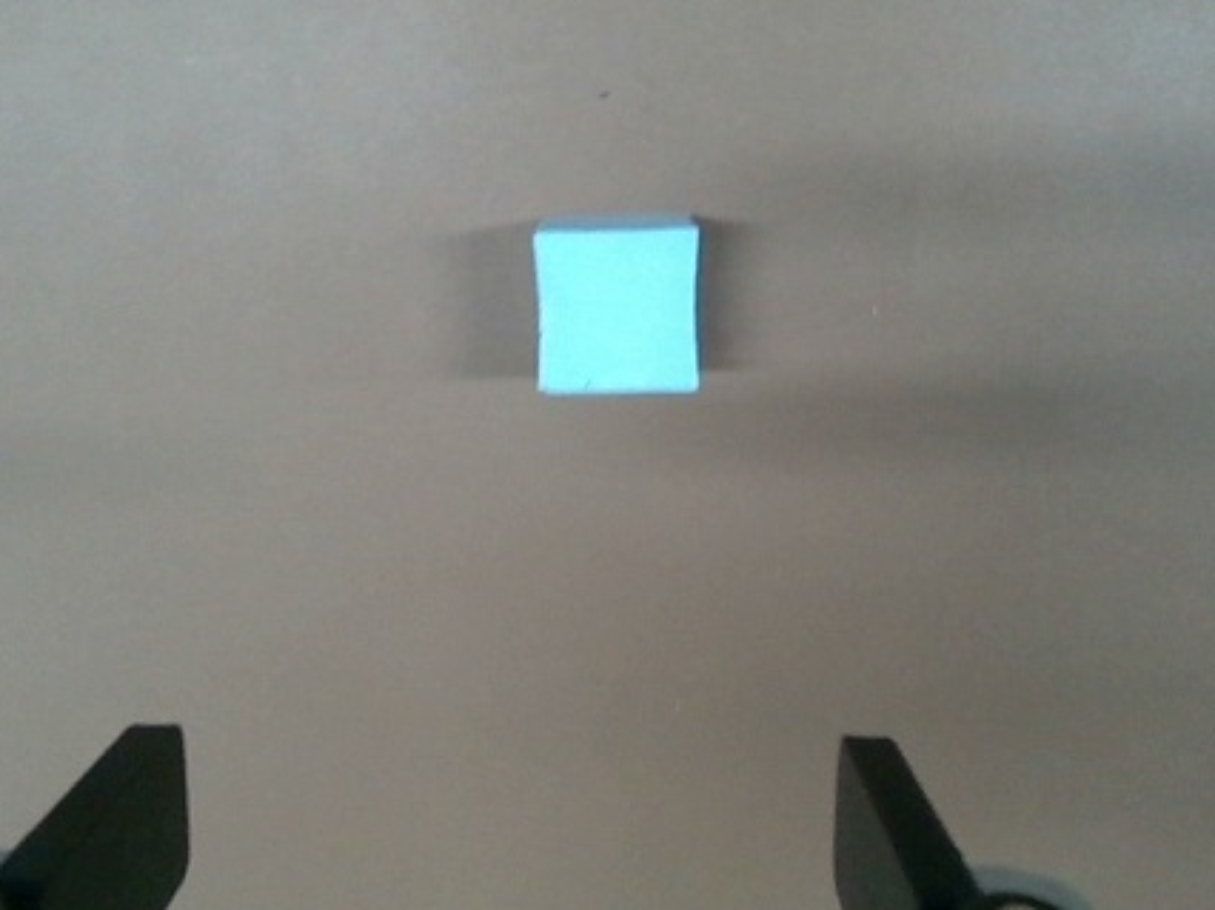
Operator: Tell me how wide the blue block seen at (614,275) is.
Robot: ~5.5 centimetres
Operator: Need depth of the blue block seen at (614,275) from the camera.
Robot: ~39.6 centimetres
